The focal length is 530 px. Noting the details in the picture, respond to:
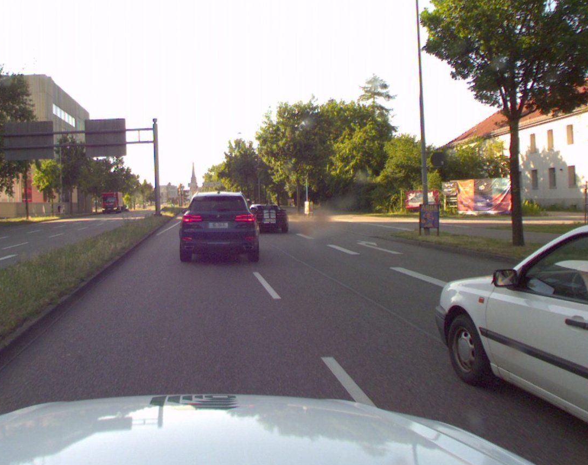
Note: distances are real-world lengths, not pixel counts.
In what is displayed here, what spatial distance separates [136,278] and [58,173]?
56992mm

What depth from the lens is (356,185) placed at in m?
55.7

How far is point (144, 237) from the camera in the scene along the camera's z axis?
61.7 feet

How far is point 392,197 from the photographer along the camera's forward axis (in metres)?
46.5

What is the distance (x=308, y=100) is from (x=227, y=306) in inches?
1481

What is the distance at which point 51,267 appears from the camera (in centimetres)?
903

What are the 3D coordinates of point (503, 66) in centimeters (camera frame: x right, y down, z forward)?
(505, -417, 1436)

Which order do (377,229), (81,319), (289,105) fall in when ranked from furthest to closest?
(289,105)
(377,229)
(81,319)

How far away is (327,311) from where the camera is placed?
7.48 metres

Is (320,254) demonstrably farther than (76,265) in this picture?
Yes

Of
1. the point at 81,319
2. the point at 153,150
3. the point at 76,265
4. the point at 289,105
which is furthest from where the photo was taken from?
the point at 289,105

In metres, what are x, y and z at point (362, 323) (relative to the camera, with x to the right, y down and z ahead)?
(0.74, 1.08, 6.82)

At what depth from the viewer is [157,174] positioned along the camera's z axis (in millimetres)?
39698

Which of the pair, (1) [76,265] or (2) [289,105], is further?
(2) [289,105]

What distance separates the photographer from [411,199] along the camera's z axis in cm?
4501

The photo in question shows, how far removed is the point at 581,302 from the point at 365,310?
4.16m

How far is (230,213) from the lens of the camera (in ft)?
38.9

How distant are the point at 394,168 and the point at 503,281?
1751 inches

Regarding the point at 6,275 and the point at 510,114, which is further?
the point at 510,114

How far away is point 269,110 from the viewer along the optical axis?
4348cm

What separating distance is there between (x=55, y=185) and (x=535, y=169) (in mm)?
51783

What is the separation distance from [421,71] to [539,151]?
38.8 meters

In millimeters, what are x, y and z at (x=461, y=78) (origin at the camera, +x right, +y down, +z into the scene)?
(4833, -4643, 17079)
